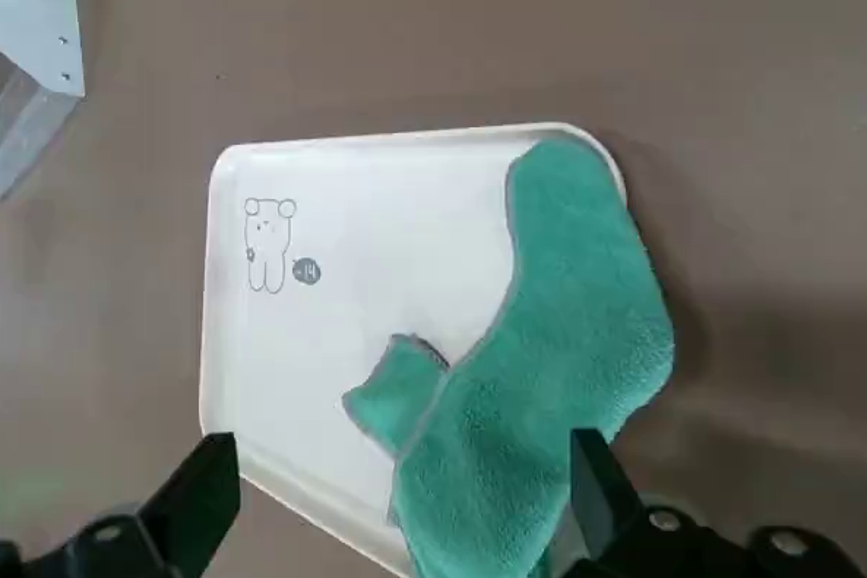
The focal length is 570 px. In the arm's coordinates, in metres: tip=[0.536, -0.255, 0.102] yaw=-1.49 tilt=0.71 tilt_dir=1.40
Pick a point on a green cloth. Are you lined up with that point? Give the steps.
Green cloth: pixel (557, 363)
Going straight down, the gripper lands at: (540, 387)
Gap right in the image ≈ 0.007 m
Gap up in the image ≈ 0.009 m
Image right, in the arm's axes = (cos(yaw), sin(yaw)) = (cos(-1.49), sin(-1.49)) = (0.081, -0.997)
Image up, in the arm's axes = (-sin(yaw), cos(yaw)) = (0.997, 0.081)
Move = gap right × image right + gap up × image up = 0.007 × (0.081, -0.997) + 0.009 × (0.997, 0.081) = (0.010, -0.006) m
Goal = tip + move = (0.536, -0.255) + (0.010, -0.006) = (0.546, -0.261) m
Length of the move = √(0.010² + (-0.006)²) = 0.012 m
Lined up (within 0.02 m)? 0.012 < 0.02, so yes
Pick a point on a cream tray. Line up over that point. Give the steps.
Cream tray: pixel (331, 308)
Going straight down, the gripper lands at: (540, 387)
Gap right in the image ≈ -0.158 m
Gap up in the image ≈ 0.020 m
Image right, in the arm's axes = (cos(yaw), sin(yaw)) = (cos(-1.49), sin(-1.49)) = (0.081, -0.997)
Image up, in the arm's axes = (-sin(yaw), cos(yaw)) = (0.997, 0.081)
Move = gap right × image right + gap up × image up = -0.158 × (0.081, -0.997) + 0.020 × (0.997, 0.081) = (0.007, 0.159) m
Goal = tip + move = (0.536, -0.255) + (0.007, 0.159) = (0.543, -0.096) m
Length of the move = √(0.007² + 0.159²) = 0.159 m
Already lined up (within 0.02 m)? 0.159 ≥ 0.02, so no
